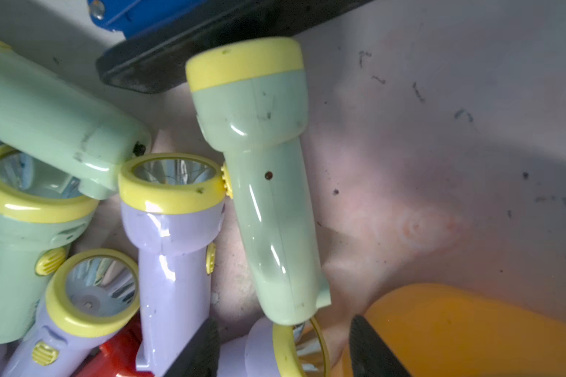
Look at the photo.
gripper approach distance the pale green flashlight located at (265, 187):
2.4 cm
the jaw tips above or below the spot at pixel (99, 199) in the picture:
below
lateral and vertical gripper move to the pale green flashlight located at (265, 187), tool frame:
left: 0.5 cm, up: 4.3 cm
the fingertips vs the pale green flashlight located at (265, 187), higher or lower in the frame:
lower
